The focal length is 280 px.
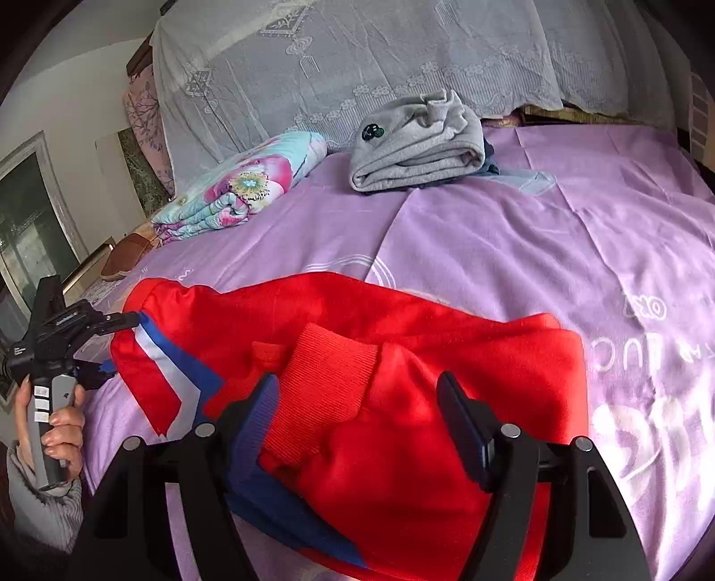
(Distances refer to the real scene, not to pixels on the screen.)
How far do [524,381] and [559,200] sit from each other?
12.25 inches

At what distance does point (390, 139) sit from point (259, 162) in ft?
1.15

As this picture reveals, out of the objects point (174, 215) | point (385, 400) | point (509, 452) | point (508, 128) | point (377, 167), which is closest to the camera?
point (509, 452)

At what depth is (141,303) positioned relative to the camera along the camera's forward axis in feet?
0.83

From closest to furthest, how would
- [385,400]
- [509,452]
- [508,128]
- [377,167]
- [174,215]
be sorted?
[509,452] → [385,400] → [377,167] → [508,128] → [174,215]

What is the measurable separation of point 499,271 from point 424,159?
0.28 meters

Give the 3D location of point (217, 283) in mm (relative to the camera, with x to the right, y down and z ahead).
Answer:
(-191, -29, 336)

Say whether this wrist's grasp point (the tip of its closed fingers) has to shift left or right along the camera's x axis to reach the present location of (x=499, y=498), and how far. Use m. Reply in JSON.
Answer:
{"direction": "right", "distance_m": 0.032}

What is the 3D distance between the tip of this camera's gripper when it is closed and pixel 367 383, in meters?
0.007

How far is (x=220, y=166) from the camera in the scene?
2.515ft

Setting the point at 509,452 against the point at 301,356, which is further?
the point at 301,356

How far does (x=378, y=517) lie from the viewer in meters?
0.09

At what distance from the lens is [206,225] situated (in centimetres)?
57.2

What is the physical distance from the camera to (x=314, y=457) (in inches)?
4.37

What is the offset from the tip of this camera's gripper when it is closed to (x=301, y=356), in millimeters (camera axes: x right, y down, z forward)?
(-33, -8, 18)

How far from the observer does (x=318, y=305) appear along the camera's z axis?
0.22 m

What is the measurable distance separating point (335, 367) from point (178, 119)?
1333 millimetres

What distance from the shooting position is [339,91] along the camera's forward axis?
651mm

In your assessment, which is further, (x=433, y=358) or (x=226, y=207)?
(x=226, y=207)

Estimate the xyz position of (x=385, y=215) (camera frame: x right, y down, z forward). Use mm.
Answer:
(36, -123, 363)

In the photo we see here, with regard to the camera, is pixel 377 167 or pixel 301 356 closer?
pixel 301 356

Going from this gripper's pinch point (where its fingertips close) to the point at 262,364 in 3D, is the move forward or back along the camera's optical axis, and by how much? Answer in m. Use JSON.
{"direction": "forward", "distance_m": 0.044}

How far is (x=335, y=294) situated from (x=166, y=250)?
24.43 inches

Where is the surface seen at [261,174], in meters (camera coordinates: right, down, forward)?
(-0.219, -0.293, 0.538)

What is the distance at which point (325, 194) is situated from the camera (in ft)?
1.61

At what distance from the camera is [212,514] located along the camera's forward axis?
1.63 inches

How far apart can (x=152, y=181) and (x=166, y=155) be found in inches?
11.29
